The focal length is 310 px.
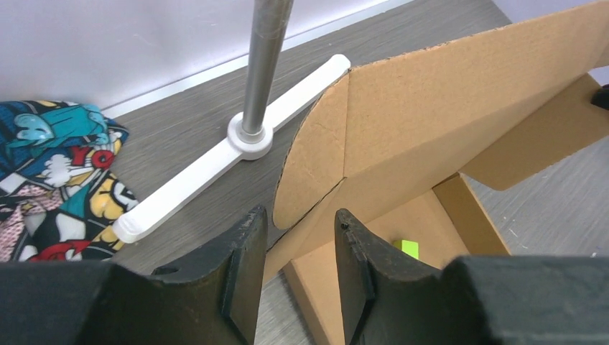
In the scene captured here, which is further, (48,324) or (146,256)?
(146,256)

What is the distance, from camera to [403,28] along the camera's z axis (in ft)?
1.891

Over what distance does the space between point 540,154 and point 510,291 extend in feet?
1.195

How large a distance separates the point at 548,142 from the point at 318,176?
0.943 feet

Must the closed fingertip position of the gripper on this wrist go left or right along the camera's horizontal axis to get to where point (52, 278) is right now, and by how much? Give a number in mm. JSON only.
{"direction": "left", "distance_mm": 24}

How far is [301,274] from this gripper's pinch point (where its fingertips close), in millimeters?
249

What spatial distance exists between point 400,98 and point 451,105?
0.149 ft

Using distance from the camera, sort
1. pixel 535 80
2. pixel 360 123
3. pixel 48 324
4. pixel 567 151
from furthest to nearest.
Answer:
pixel 567 151
pixel 535 80
pixel 360 123
pixel 48 324

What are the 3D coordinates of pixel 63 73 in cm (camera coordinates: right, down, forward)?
(-25.4, -10.6, 32.4)

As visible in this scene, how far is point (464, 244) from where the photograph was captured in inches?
17.53

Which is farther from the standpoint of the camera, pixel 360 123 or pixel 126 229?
pixel 126 229

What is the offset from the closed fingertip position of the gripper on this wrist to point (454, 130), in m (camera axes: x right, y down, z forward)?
(0.098, -0.046, 0.046)

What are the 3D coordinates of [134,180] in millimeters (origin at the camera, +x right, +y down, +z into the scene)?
(-202, 7, 367)

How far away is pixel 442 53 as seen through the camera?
148mm

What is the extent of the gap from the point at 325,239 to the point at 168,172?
20.8 cm

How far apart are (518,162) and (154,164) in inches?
16.63

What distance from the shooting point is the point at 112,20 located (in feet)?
1.010

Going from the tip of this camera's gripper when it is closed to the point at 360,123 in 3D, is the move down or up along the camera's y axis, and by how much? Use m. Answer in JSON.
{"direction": "up", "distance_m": 0.041}

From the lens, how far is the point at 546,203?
51.7 centimetres

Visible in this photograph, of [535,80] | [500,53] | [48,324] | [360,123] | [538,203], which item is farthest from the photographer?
[538,203]

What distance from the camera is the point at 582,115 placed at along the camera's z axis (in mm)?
273

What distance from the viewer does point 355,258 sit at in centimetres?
8.3

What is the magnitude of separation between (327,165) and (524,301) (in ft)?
0.378

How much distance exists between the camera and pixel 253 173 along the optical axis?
1.336 feet

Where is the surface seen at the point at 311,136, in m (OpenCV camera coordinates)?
(0.003, -0.016, 0.130)

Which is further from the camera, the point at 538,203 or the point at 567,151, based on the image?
the point at 538,203

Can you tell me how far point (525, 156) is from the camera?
1.079 feet
